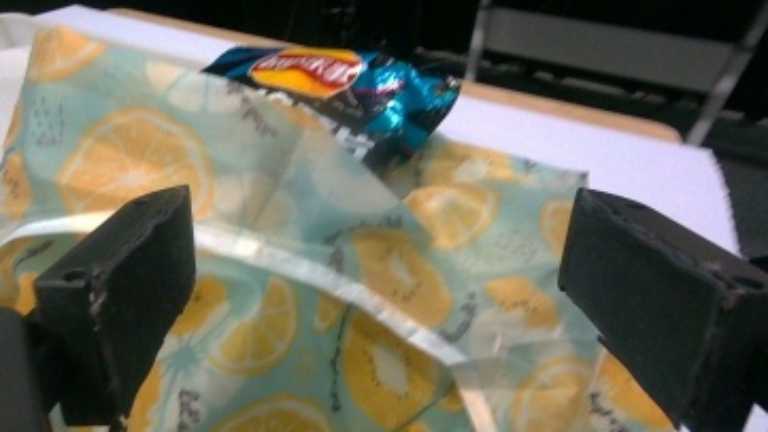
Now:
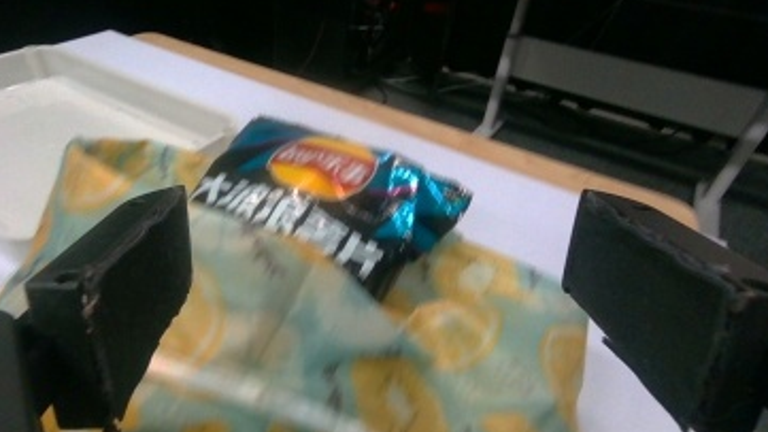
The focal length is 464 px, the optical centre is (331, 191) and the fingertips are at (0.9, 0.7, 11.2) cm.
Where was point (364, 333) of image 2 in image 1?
[362, 201]
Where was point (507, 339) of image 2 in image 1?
[505, 213]
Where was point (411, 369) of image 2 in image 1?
[412, 246]
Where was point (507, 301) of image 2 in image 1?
[503, 182]
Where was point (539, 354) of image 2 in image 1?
[539, 224]
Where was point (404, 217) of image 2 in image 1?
[392, 112]
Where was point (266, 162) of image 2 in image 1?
[247, 71]
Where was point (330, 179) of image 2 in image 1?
[314, 78]
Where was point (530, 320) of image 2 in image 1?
[528, 195]
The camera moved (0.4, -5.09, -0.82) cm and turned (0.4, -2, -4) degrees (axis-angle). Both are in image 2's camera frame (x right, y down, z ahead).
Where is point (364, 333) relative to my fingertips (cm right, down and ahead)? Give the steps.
Same point in image 1: (362, 201)
Lens distortion: small
Without the rotation = (362, 201) rotated by (-0.4, 2, 4) degrees = (377, 207)
Disparity in y = 207 − 333 = -126 px
Pixels from centre = 207 − 191 = 16 px
Depth = (focal length × move down − pixels from centre × move ahead) ÷ disparity = (464 × (-5.09) − 16 × (-0.82)) ÷ (-126) = (-2361.76 − (-13.12)) ÷ (-126) = -2348.64 ÷ (-126) = 18.6 cm
Right of the camera = (x − centre x) × depth ÷ focal length = (364 − 331) × 18.6 ÷ 464 = 1.3 cm
Down from the camera = (y − centre y) × depth ÷ focal length = (333 − 191) × 18.6 ÷ 464 = 5.7 cm
Offset = (right, down, depth) − fingertips = (1.3, 5.7, 18.6) − (0.9, 0.7, 11.2) = (0.4, 5.0, 7.4) cm
Would closing now pinch that exact spot? no
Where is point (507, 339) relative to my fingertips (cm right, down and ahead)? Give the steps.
Same point in image 1: (505, 213)
Lens distortion: small
Without the rotation = (505, 213) rotated by (-0.4, 2, 4) degrees = (522, 229)
Disparity in y = 229 − 339 = -110 px
Pixels from centre = 229 − 191 = 38 px
Depth = (focal length × move down − pixels from centre × move ahead) ÷ disparity = (464 × (-5.09) − 38 × (-0.82)) ÷ (-110) = (-2361.76 − (-31.16)) ÷ (-110) = -2330.6 ÷ (-110) = 21.2 cm
Right of the camera = (x − centre x) × depth ÷ focal length = (507 − 331) × 21.2 ÷ 464 = 8.0 cm
Down from the camera = (y − centre y) × depth ÷ focal length = (339 − 191) × 21.2 ÷ 464 = 6.8 cm
Offset = (right, down, depth) − fingertips = (8.0, 6.8, 21.2) − (0.9, 0.7, 11.2) = (7.1, 6.1, 10.0) cm
Would closing now pinch that exact spot? no
